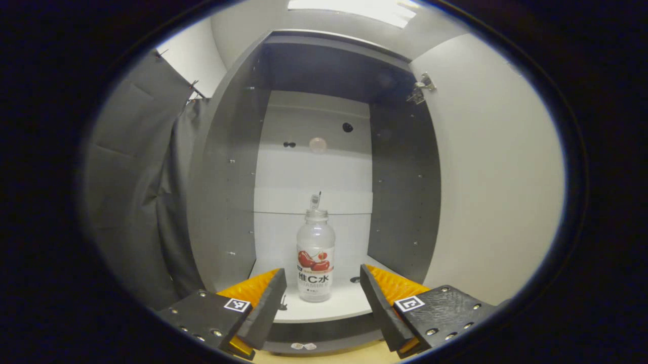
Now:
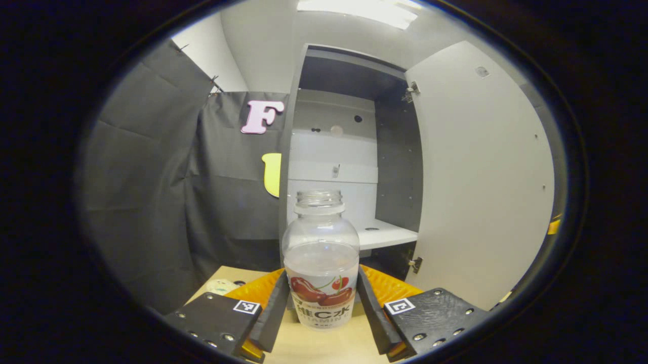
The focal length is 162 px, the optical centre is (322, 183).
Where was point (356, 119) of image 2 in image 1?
[345, 128]
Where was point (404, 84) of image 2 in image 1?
[410, 79]
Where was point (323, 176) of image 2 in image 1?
[298, 208]
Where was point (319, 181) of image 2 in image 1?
[292, 214]
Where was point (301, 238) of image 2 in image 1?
moved
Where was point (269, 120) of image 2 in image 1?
hidden
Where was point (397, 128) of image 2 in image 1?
[399, 140]
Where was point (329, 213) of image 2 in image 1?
moved
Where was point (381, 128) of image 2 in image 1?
[378, 140]
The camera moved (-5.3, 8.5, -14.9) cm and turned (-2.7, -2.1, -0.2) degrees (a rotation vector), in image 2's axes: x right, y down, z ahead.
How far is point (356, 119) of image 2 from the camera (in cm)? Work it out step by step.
Same point in image 1: (345, 128)
Lens distortion: too large to triangulate
Depth by eye: about 64.6 cm
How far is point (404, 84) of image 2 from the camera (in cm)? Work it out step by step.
Same point in image 1: (410, 79)
Lens distortion: too large to triangulate
Depth by eye: about 43.2 cm
